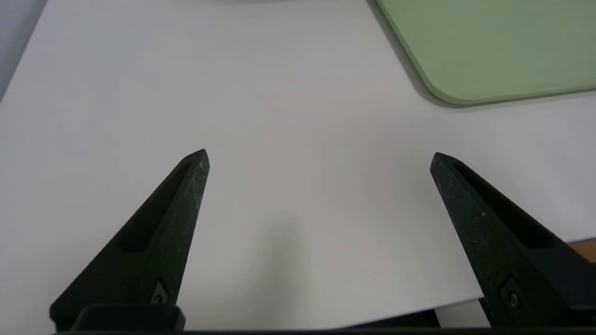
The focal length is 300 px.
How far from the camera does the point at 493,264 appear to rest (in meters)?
0.08

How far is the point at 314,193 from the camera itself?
0.25 m

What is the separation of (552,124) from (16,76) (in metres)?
0.56

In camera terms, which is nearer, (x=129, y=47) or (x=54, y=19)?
(x=129, y=47)

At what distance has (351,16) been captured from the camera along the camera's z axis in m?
0.39

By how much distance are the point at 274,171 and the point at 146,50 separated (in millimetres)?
224

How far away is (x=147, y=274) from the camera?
0.229ft

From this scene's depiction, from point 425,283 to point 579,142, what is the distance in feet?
0.71

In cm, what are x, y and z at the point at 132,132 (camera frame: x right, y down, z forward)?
(-15.5, -3.5, 28.0)

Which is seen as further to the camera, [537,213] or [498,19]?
[498,19]

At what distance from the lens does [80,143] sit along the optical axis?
0.892ft

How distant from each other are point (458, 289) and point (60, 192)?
1.042 ft

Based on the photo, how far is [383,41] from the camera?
360 millimetres

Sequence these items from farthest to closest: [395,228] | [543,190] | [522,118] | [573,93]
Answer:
[573,93], [522,118], [543,190], [395,228]

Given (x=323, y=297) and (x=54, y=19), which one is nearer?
(x=323, y=297)

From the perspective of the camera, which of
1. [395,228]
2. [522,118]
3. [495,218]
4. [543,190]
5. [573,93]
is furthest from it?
[573,93]

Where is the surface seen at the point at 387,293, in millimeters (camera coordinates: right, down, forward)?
(63, 86, 208)

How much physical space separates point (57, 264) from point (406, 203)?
0.877 feet

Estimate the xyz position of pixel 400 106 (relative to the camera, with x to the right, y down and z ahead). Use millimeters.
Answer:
(104, -64, 303)

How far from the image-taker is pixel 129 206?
240mm

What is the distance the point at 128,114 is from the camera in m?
0.29

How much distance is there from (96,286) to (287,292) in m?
0.16

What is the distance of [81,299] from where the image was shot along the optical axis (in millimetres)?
62
